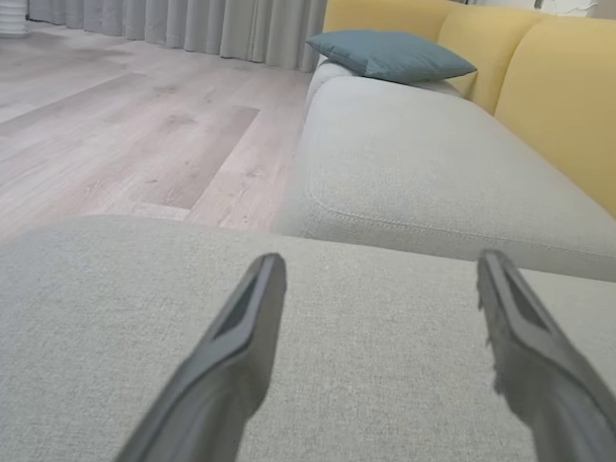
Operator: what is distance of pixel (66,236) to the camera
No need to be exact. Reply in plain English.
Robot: In this image, the depth of pixel (66,236) is roughly 47 cm.
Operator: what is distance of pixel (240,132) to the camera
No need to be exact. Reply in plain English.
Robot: In this image, the depth of pixel (240,132) is roughly 205 cm.
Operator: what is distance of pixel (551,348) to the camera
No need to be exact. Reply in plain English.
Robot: In this image, the depth of pixel (551,348) is roughly 7 cm.
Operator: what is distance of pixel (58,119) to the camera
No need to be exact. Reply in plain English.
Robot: In this image, the depth of pixel (58,119) is roughly 185 cm.
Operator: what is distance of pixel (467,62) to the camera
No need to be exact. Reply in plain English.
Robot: In this image, the depth of pixel (467,62) is roughly 179 cm.
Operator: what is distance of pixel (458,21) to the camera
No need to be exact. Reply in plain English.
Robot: In this image, the depth of pixel (458,21) is roughly 229 cm.
